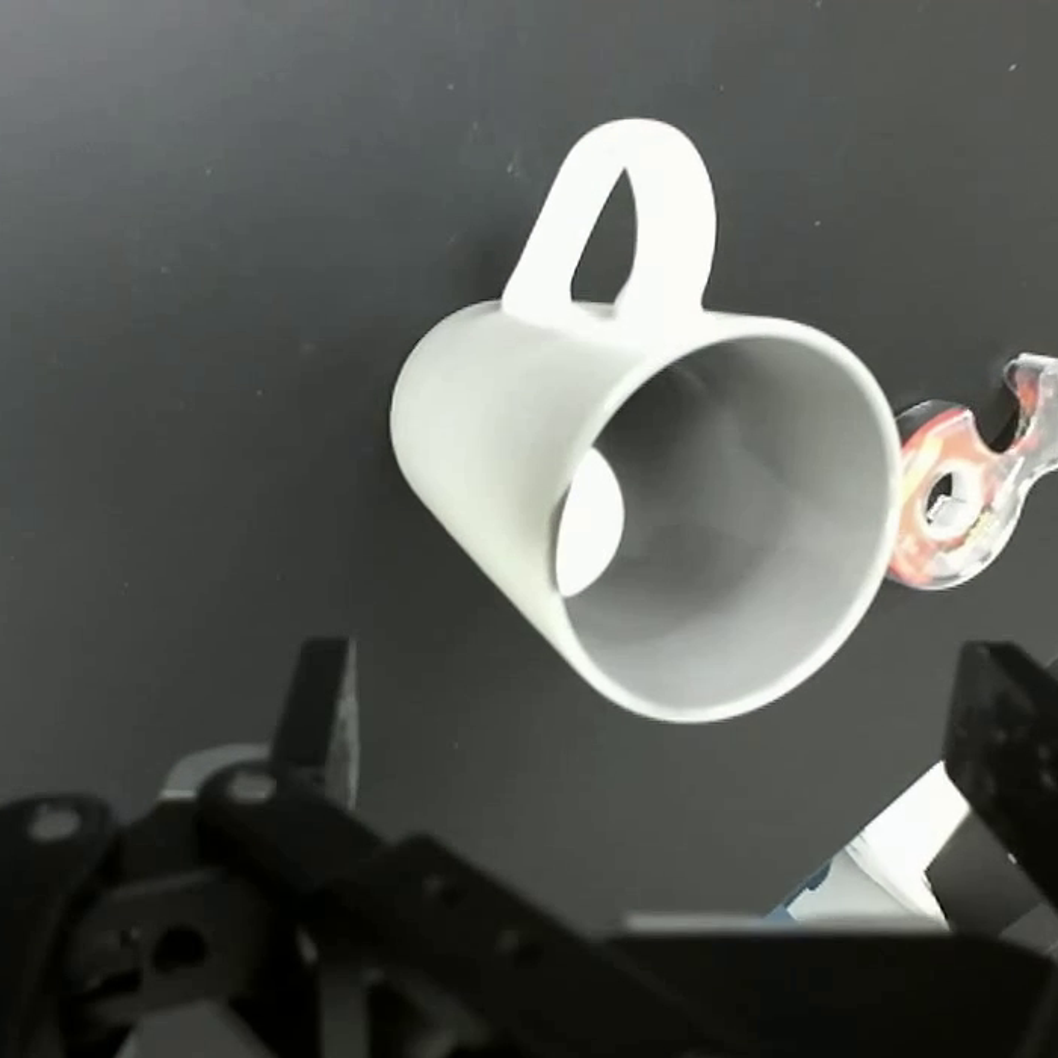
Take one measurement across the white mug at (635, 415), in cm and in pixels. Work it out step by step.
True size ≈ 12.5 cm
Edges: (513, 271), (835, 649)
Size in the image = √((835 − 513)² + (649 − 271)²) = 497 px
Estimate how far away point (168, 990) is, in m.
0.115
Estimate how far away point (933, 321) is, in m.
0.385
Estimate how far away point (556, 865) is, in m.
0.404
